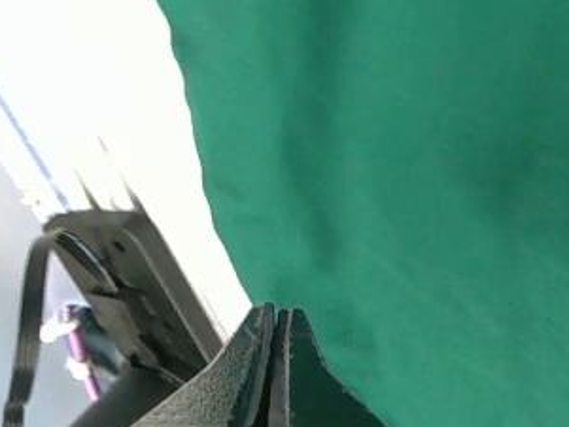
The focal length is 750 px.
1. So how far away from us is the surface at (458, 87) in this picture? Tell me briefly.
It's 6.4 in away.
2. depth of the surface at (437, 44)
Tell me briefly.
Somewhere near 6.4 in.
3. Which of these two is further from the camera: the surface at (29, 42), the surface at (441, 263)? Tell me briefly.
The surface at (29, 42) is further.
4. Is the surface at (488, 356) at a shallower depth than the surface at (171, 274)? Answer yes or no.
Yes
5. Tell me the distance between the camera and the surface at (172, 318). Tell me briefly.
The surface at (172, 318) sits about 12.1 in away.
